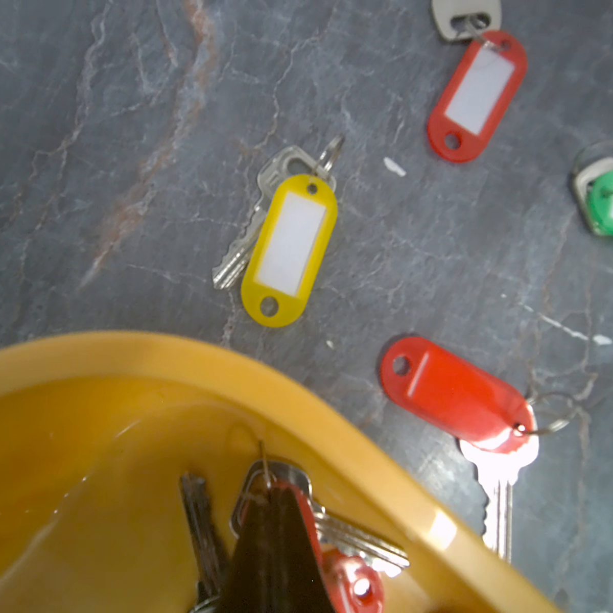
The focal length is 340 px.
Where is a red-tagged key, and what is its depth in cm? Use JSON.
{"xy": [446, 390], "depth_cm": 11.0}
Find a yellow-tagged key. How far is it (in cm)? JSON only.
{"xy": [292, 241], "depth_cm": 11.3}
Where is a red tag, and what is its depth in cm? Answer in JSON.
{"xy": [490, 73], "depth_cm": 12.3}
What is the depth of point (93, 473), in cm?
10.4
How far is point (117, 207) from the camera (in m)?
0.12
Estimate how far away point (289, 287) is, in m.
0.11
